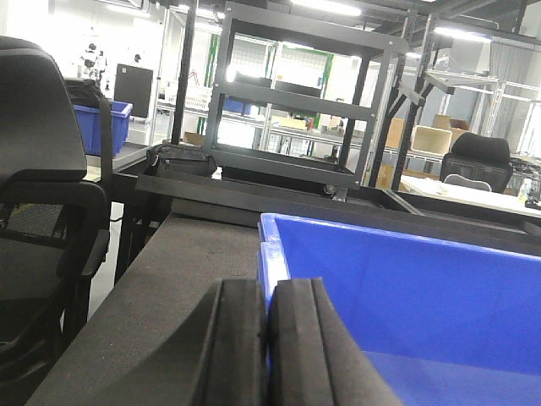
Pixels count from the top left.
### Which is farther from the spot the photo was taken from, the surface at (274, 315) or the surface at (388, 293)?
the surface at (388, 293)

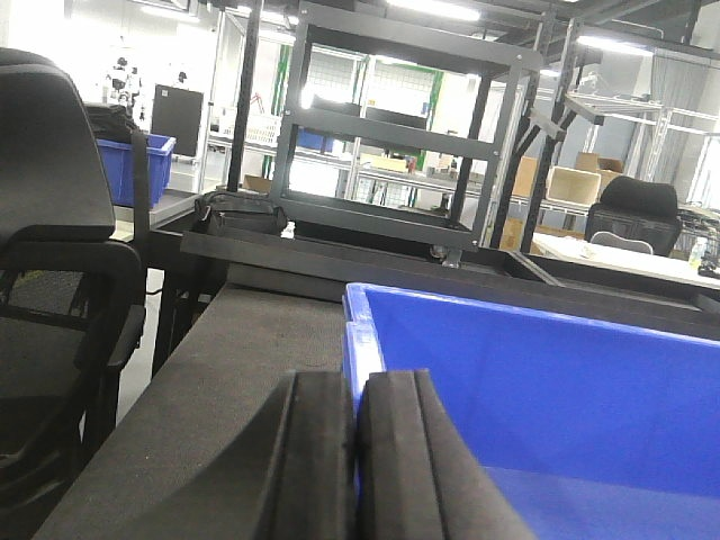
### Which is farther from the spot the photo was taken from, the surface at (446, 287) or the surface at (536, 352)?
the surface at (446, 287)

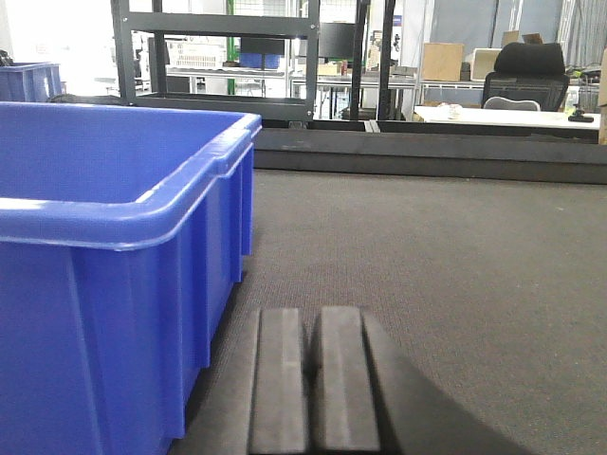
### Which is farther from the spot the photo was taken from, the surface at (453, 157) or the surface at (525, 301)?
the surface at (453, 157)

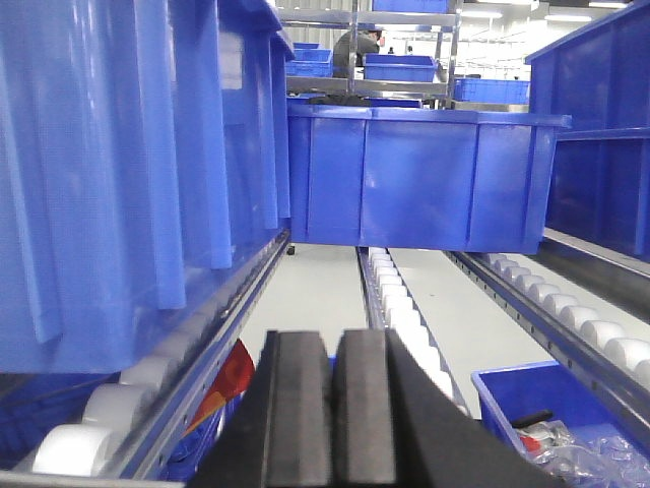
### Which is farther from the spot the photo was taken from, the surface at (184, 56) or the surface at (321, 473)?
the surface at (184, 56)

